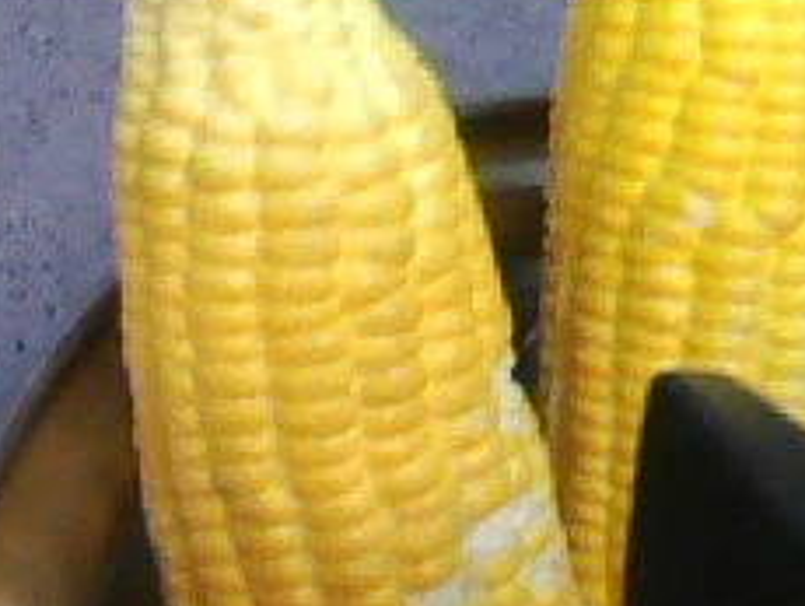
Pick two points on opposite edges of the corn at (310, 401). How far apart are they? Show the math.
Real span: about 4.3 cm
Endpoints: (137, 446), (509, 350)
Span in the image = sqrt((509 - 137)^2 + (446 - 350)^2) = 384 px
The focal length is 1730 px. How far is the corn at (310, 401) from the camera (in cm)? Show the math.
Distance = focal length * real span / span in the image = 1730 * 4.3 / 384 = 19.4 cm
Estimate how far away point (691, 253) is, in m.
0.224
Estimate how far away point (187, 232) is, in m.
0.182
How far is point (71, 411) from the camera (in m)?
0.206
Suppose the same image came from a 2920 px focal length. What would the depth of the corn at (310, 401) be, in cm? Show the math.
Distance = focal length * real span / span in the image = 2920 * 4.3 / 384 = 32.7 cm
